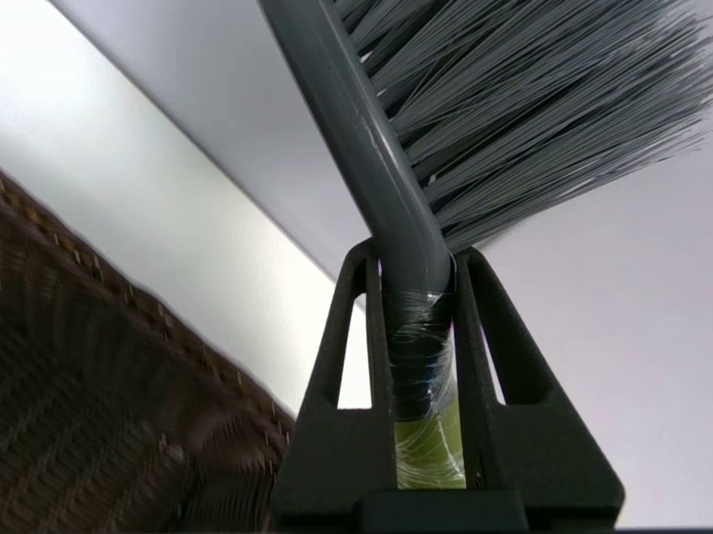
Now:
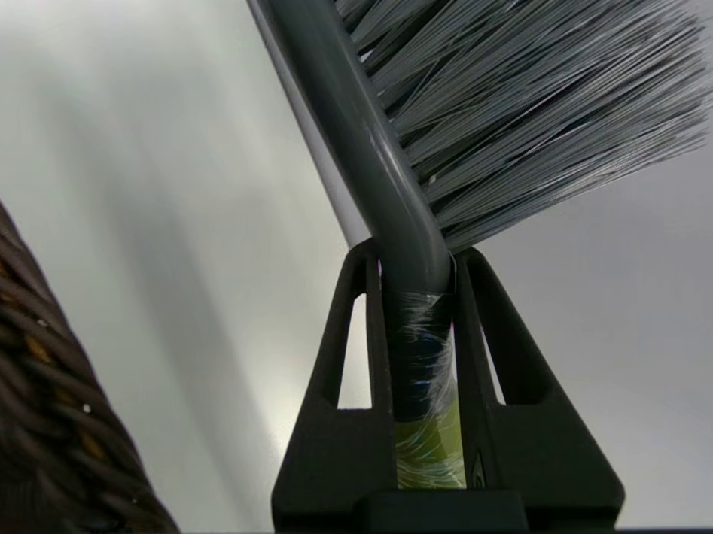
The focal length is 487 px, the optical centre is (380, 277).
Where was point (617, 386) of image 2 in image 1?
hidden
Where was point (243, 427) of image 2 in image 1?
[171, 288]
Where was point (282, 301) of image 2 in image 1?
[172, 213]
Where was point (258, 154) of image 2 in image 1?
[122, 131]
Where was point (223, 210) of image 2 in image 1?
[110, 171]
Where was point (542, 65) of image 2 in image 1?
moved
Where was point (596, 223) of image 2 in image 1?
hidden
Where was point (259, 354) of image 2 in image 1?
[167, 246]
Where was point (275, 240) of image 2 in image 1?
[154, 179]
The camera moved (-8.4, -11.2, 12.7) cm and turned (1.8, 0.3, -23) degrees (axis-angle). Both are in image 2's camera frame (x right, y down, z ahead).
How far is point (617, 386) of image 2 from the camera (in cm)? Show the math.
In image 1: hidden, so can't triangulate
Depth ≈ 25.7 cm
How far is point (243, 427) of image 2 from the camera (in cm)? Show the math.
In image 1: (171, 288)
Lens distortion: small
Without the rotation = (171, 288) rotated by (-1.8, -0.3, 23) degrees = (178, 220)
Disparity in y = 220 − 427 = -207 px
Pixels from centre = 220 − 277 = -57 px
Depth = (focal length × move down − pixels from centre × move ahead) ÷ disparity = (487 × (-11.2) − (-57) × 12.7) ÷ (-207) = (-5454.4 − (-723.9)) ÷ (-207) = -4730.5 ÷ (-207) = 22.9 cm
